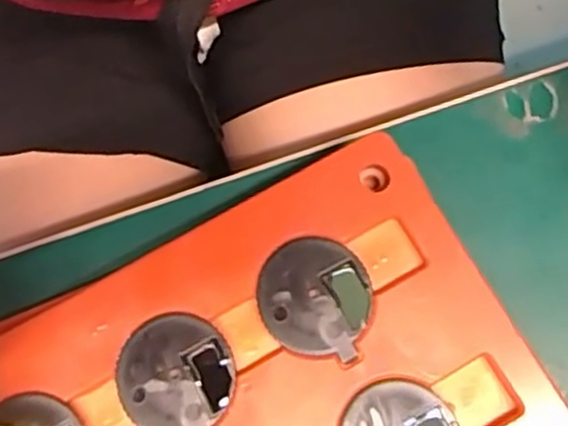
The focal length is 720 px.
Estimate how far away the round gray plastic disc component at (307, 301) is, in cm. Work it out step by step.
Endpoints: (314, 237), (314, 357)
Real size ≈ 3.0 cm
Size in pixels = 357 - 237 = 120 px
Distance from the camera = focal length * real size / size in pixels = 720 * 3.0 / 120 = 18.0 cm
